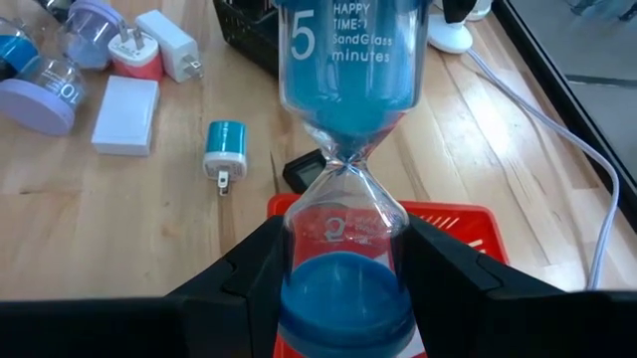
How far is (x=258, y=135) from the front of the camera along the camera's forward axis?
0.896ft

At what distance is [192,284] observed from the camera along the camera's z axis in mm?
63

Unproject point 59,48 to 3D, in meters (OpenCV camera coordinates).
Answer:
(-0.200, -0.100, 0.250)

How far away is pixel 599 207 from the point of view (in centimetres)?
33.4

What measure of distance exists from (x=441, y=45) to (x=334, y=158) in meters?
0.361

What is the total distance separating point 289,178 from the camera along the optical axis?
0.253m

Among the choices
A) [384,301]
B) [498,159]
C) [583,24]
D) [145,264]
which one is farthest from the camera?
[583,24]

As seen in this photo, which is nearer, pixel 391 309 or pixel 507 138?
pixel 391 309

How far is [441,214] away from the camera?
0.218 meters

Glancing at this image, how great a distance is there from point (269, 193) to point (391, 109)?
0.176 m

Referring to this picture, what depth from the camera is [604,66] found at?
220.2 cm

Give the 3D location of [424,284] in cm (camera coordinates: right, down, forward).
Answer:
(2.7, 2.7, 8.2)

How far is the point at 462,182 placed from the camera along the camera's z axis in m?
0.304

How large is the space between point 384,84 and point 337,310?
61mm

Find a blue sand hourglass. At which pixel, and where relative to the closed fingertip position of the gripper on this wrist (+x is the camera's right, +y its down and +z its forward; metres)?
(345, 189), offset (-0.002, -0.015, -0.017)

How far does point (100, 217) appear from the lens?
212 millimetres

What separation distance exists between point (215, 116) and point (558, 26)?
2.938 metres

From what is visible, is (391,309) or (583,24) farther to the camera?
(583,24)
